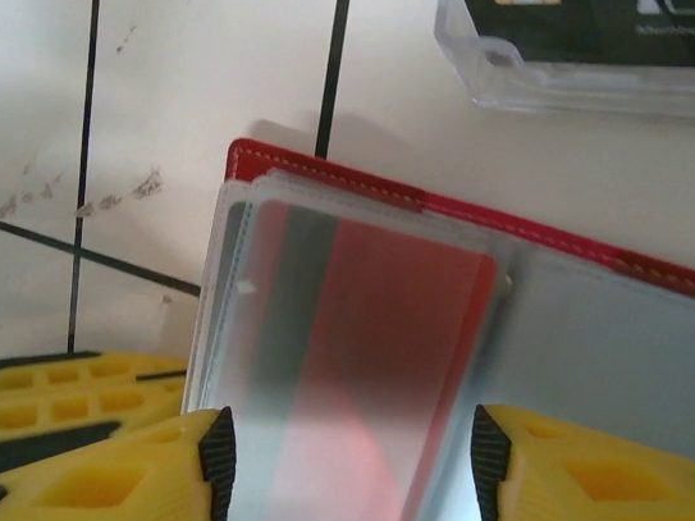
### Estimate the true distance between pixel <128, 103> and pixel <426, 59>. No need to be exact.
11 centimetres.

### Give me the depth of pixel <128, 103>. No need to be exact.
17 centimetres.

### Which one is closer up, pixel <4, 284> or pixel <12, 433>?
Pixel <12, 433>.

### What's nearer the camera in this picture, pixel <99, 138> or pixel <426, 59>?
Pixel <426, 59>.

